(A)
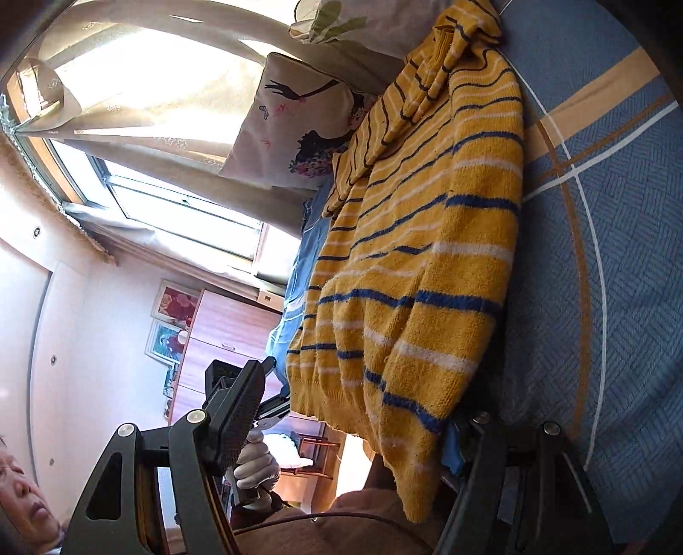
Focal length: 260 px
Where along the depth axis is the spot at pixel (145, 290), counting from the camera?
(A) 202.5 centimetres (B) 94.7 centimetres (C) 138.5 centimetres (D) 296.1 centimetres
A
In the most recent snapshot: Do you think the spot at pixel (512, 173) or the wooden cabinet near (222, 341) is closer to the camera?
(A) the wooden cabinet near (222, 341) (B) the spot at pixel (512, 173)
B
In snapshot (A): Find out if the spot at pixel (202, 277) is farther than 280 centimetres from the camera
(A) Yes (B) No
B
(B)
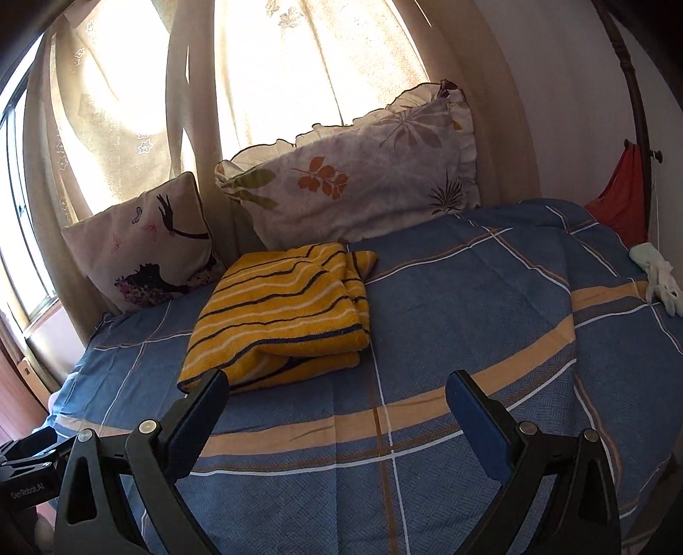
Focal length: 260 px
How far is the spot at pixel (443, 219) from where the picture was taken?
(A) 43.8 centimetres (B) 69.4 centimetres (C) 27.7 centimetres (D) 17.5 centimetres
A
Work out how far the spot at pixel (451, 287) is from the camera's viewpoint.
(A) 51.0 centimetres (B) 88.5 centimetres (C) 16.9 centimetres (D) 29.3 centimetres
D
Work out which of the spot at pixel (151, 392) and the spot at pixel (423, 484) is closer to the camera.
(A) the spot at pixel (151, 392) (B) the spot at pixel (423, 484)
B
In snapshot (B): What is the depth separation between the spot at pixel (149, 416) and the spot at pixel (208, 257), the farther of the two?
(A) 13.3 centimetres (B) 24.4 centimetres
B
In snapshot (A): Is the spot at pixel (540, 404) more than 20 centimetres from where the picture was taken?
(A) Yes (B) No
B
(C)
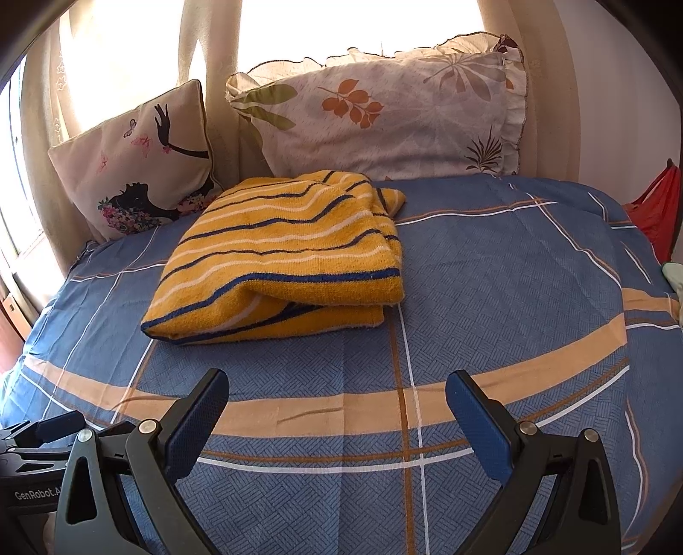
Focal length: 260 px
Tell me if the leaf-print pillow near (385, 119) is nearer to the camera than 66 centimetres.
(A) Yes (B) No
A
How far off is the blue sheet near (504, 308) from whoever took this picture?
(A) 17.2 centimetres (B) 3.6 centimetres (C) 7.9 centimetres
A
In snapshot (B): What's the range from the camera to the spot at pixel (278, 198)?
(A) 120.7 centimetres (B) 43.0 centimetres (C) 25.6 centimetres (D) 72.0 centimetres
B
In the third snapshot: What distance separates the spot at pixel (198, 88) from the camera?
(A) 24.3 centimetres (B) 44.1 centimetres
A
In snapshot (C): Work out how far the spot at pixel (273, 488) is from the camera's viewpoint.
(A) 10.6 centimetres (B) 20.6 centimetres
A
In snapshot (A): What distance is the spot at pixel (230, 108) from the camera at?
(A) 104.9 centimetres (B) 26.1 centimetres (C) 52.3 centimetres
C
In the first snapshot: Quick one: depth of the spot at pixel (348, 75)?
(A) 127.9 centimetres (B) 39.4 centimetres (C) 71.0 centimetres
B
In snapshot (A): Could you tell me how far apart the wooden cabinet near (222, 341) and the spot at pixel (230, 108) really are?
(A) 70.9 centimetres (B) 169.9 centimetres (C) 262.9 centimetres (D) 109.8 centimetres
B
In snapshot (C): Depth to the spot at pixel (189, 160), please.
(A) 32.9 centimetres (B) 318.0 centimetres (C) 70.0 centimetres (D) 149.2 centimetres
A
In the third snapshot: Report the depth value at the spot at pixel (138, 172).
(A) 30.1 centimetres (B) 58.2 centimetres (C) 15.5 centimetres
A
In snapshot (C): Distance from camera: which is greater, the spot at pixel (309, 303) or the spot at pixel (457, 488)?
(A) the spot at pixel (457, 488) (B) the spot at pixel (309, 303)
B
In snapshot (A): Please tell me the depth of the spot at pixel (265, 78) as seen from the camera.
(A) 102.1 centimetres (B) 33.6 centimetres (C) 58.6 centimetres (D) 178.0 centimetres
B
